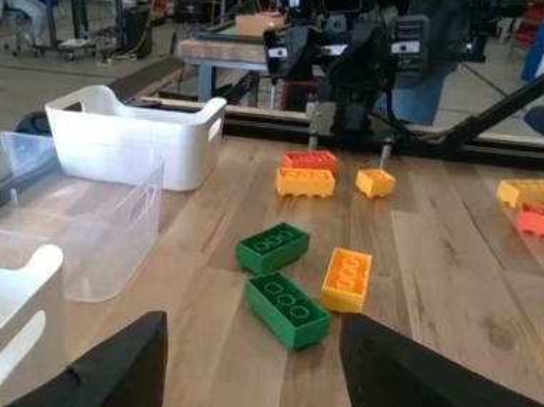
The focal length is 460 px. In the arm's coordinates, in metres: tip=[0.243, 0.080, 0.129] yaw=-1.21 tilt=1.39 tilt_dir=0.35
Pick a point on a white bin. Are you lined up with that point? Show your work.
White bin: at (180, 134)
Spot straight below the gripper: below the picture
Error right in the picture ≈ -0.051 m
Error up in the picture ≈ 0.415 m
Picture right, in the arm's axes = (cos(yaw), sin(yaw)) = (cos(-1.21), sin(-1.21)) = (0.353, -0.936)
Picture up, in the arm's axes = (-sin(yaw), cos(yaw)) = (0.936, 0.353)
Move = error right × picture right + error up × picture up = -0.051 × (0.353, -0.936) + 0.415 × (0.936, 0.353) = (0.370, 0.194) m
Target = tip + move = (0.243, 0.080) + (0.370, 0.194) = (0.613, 0.274) m
Length of the move = √(0.370² + 0.194²) = 0.418 m
Lined up (within 0.02 m)? 0.418 ≥ 0.02, so no
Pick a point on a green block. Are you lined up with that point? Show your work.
Green block: at (297, 320)
Spot straight below the gripper: below the picture
Error right in the picture ≈ 0.046 m
Error up in the picture ≈ 0.168 m
Picture right, in the arm's axes = (cos(yaw), sin(yaw)) = (cos(-1.21), sin(-1.21)) = (0.353, -0.936)
Picture up, in the arm's axes = (-sin(yaw), cos(yaw)) = (0.936, 0.353)
Move = error right × picture right + error up × picture up = 0.046 × (0.353, -0.936) + 0.168 × (0.936, 0.353) = (0.173, 0.016) m
Target = tip + move = (0.243, 0.080) + (0.173, 0.016) = (0.416, 0.096) m
Length of the move = √(0.173² + 0.016²) = 0.174 m
Lined up (within 0.02 m)? 0.174 ≥ 0.02, so no
